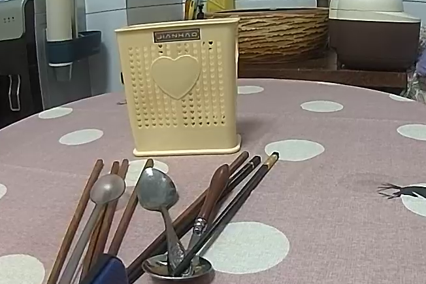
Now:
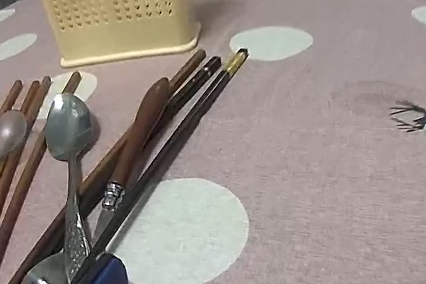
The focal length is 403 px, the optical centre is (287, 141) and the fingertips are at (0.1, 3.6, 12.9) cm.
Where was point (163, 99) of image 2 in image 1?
[225, 177]
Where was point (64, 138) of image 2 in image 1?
[157, 194]
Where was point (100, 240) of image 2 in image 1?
[191, 250]
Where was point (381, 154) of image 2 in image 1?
[371, 211]
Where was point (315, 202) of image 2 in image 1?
[329, 234]
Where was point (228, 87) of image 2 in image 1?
[268, 175]
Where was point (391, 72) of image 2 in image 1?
[379, 167]
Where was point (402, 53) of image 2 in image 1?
[388, 156]
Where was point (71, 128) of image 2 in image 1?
[162, 188]
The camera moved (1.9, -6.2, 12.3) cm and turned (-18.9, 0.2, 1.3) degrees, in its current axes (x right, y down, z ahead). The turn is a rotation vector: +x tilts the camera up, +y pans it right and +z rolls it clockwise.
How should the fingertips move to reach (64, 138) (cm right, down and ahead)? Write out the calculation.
Match in image 1: (157, 194)
Lens distortion: too large to triangulate
Depth by eye ~ 22.6 cm
Right of the camera ~ -14.1 cm
Down from the camera ~ -0.2 cm
Offset = (right, down, depth) - fingertips = (-14.1, -0.2, 22.6) - (0.1, 3.6, 12.9) = (-14.2, -3.8, 9.7) cm
Between the fingers? no
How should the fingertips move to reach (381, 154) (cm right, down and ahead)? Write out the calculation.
Match in image 1: (371, 211)
Lens distortion: small
Without the rotation = (371, 211) rotated by (18.9, -0.2, -1.3) degrees = (369, 75)
Parallax in y = 75 - 154 = -79 px
Pixels from centre = 75 - 141 = -66 px
Depth = (focal length * move down - pixels from centre * move ahead) / parallax = (403 * (-6.2) - (-66) * 12.3) / (-79) = (-2498.6 - (-811.8)) / (-79) = -1686.8 / (-79) = 21.4 cm
Right of the camera = (x - centre x) * depth / focal length = (381 - 287) * 21.4 / 403 = 5.0 cm
Down from the camera = (y - centre y) * depth / focal length = (154 - 141) * 21.4 / 403 = 0.7 cm
Offset = (right, down, depth) - fingertips = (5.0, 0.7, 21.4) - (0.1, 3.6, 12.9) = (4.9, -2.9, 8.5) cm
Between the fingers? no
